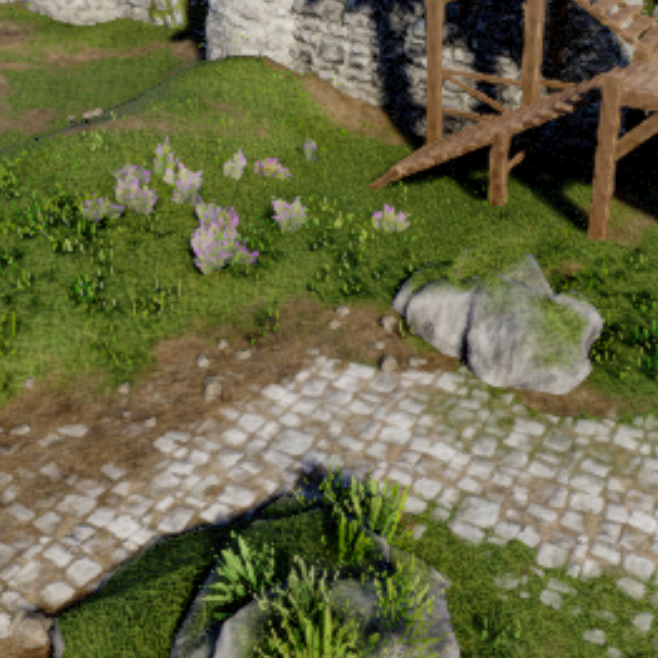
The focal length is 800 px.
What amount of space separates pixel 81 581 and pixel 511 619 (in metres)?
4.69

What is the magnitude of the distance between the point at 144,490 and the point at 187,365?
2545 millimetres

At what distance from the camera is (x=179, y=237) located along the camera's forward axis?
51.3ft

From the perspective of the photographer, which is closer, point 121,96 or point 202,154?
point 202,154

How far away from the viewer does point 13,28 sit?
91.0ft

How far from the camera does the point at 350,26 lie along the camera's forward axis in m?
20.4

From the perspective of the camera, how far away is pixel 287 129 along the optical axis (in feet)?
64.1

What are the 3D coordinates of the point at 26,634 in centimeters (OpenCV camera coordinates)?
(-286, 296, 939)

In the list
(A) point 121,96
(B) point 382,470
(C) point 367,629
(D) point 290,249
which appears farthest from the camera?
(A) point 121,96

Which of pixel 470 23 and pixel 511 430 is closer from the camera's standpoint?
pixel 511 430

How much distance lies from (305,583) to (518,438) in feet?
14.2

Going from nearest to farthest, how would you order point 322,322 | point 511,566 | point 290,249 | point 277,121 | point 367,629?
point 367,629
point 511,566
point 322,322
point 290,249
point 277,121

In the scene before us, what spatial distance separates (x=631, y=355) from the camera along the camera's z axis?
1226cm

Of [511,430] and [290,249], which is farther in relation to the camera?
[290,249]

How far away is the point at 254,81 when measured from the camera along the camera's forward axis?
67.1 ft

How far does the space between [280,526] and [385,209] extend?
833 centimetres

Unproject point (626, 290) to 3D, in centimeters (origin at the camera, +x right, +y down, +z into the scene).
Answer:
(535, -68, 1373)

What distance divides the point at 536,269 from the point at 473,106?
23.5 ft

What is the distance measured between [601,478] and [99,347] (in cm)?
777

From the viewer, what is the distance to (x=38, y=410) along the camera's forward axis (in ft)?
41.3

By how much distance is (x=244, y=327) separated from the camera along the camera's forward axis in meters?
13.8

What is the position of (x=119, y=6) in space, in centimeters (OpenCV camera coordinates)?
(-702, -1126, 2875)

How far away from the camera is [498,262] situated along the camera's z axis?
13.1m
